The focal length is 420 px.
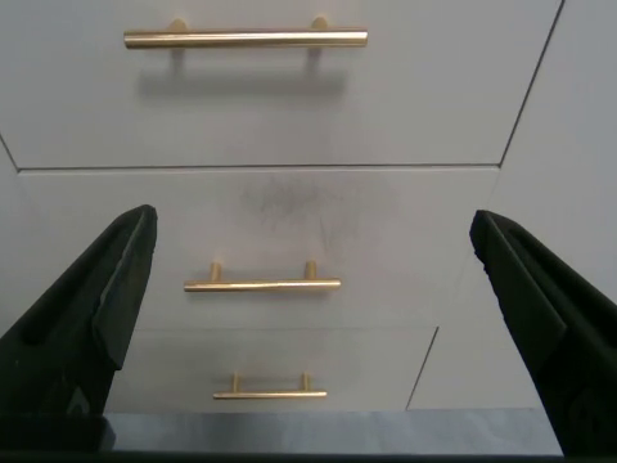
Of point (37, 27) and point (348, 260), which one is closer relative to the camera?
point (37, 27)

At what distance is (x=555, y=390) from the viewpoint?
90 millimetres

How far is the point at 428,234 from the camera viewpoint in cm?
38.5

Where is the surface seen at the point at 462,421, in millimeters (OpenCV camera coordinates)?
(251, 311, 696)

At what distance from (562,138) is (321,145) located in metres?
0.182

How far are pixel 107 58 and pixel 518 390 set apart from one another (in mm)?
664

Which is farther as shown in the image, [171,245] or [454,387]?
[454,387]

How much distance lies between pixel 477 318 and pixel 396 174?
23.8 cm

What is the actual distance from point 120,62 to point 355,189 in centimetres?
19.3

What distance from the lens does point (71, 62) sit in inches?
10.17

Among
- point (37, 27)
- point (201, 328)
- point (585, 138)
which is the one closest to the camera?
point (37, 27)

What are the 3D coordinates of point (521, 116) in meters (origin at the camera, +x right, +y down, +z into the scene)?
(0.153, -0.083, 0.308)

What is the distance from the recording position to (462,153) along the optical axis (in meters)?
0.327

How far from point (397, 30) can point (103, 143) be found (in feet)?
0.713

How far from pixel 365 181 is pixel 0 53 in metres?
0.265

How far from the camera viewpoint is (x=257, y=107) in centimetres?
28.9

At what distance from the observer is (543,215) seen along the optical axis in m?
0.378

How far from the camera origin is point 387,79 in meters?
0.282

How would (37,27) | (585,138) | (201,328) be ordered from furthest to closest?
(201,328) → (585,138) → (37,27)

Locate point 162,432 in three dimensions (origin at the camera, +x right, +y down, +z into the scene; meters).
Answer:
(-0.249, 0.344, 0.700)

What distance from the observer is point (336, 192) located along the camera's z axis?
34.4 centimetres

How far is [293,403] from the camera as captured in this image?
2.043 ft

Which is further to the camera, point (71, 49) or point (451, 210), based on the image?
point (451, 210)
